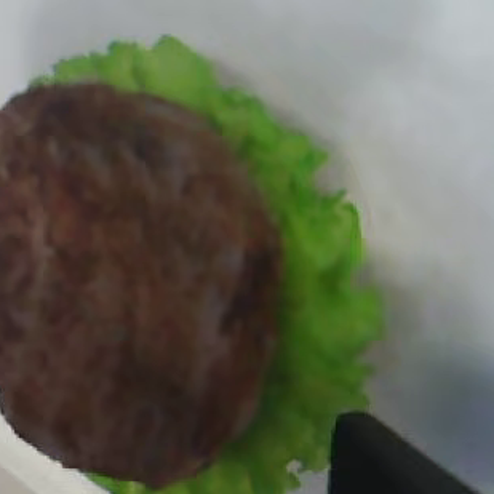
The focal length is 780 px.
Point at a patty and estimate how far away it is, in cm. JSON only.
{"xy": [119, 262], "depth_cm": 16.5}
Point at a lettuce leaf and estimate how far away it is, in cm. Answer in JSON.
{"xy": [331, 315], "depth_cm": 15.8}
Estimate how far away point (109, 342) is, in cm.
17.1
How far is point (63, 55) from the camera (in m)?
0.21
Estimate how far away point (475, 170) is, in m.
0.16
